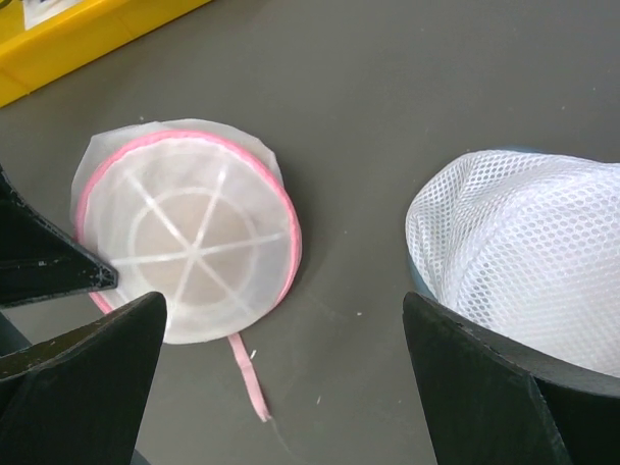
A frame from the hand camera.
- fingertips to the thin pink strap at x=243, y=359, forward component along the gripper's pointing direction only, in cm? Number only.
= 5.6
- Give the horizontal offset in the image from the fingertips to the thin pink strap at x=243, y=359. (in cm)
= left 3.6
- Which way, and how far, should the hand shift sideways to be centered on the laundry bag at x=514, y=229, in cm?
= right 12.1
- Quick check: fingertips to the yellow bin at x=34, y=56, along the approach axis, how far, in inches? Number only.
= 11.9
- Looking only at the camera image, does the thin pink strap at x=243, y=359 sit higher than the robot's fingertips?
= no
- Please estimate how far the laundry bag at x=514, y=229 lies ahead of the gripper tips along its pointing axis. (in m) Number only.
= 0.061
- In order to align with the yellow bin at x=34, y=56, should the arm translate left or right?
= left
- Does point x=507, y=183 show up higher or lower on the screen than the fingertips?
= higher
